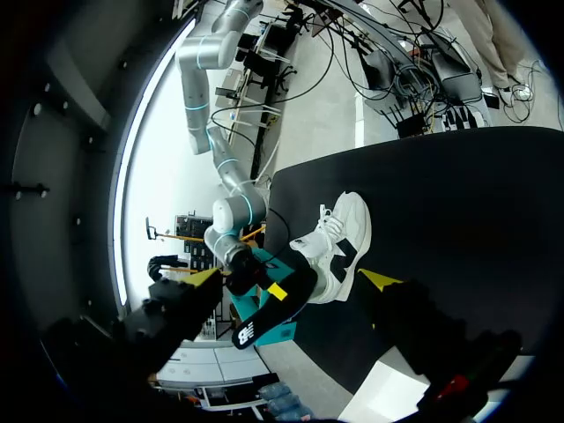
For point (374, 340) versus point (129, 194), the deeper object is point (129, 194).
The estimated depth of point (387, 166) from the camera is 0.38 m.
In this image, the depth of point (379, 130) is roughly 1.20 m.
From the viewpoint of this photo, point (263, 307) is 0.37 m away.
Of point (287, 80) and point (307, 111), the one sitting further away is point (287, 80).
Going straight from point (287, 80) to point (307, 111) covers 1.36 m.
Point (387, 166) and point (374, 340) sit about 0.42 m from each other.
